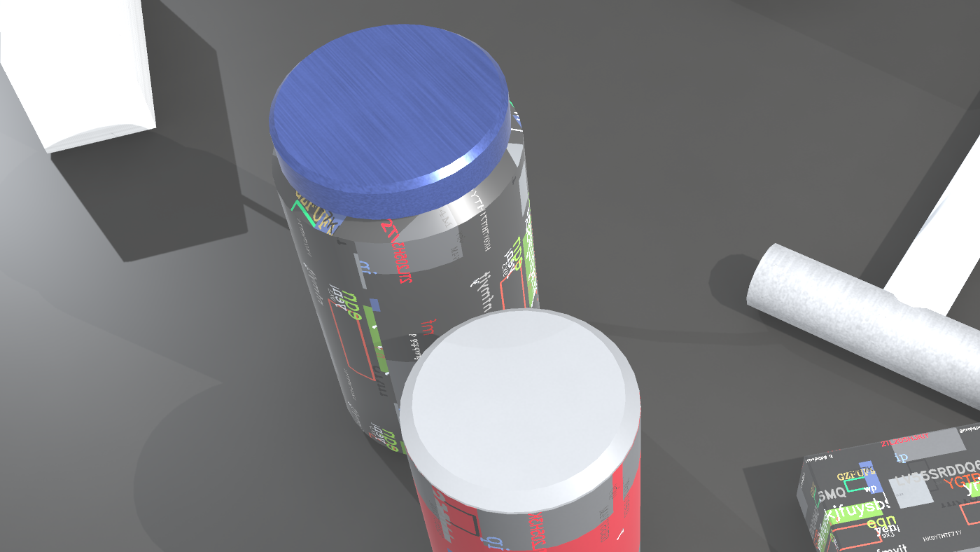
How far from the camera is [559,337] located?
1.167 ft

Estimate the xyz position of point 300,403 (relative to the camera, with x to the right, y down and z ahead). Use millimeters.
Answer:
(-74, 50, 497)

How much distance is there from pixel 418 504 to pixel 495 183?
0.142 metres

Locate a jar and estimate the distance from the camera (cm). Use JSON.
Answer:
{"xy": [401, 201], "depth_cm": 36.5}

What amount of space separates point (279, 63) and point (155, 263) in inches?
5.14

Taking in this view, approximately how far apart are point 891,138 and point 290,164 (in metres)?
0.300

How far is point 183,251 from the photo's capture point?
55.3cm

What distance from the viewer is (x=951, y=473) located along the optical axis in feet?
1.384

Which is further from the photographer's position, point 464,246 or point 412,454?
point 464,246

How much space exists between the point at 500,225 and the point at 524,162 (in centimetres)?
2.4

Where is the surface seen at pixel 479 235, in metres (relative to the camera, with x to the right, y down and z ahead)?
(-0.003, -0.012, 0.385)

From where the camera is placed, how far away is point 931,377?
18.19 inches

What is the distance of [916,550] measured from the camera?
15.99 inches

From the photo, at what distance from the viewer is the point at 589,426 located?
33.7 cm

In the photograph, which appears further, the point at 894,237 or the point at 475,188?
the point at 894,237

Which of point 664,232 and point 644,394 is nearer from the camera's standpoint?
point 644,394

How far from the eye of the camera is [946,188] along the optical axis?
516mm

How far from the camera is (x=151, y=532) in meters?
0.468
